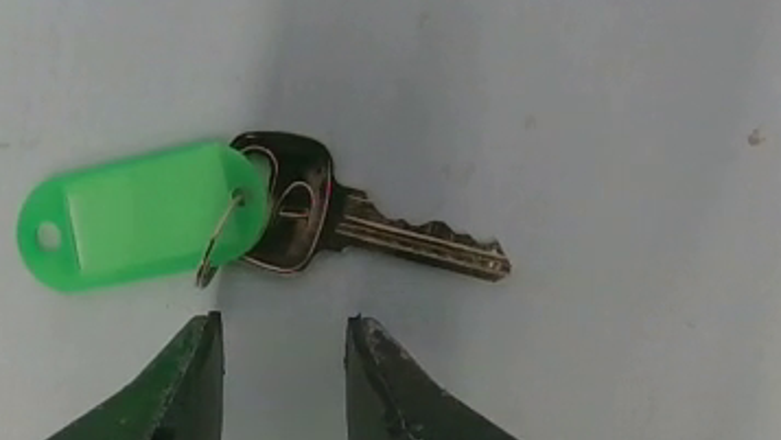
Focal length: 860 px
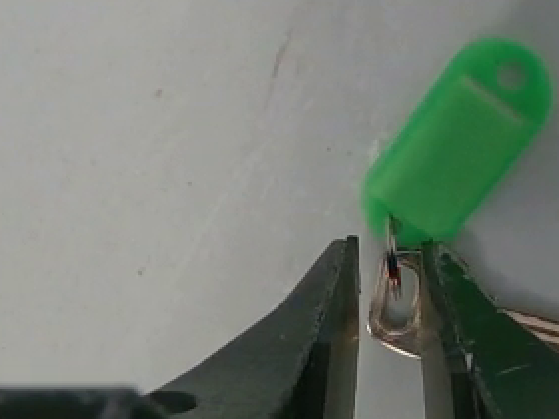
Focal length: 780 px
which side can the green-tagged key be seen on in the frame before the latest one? Left.
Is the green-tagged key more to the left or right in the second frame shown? Right.
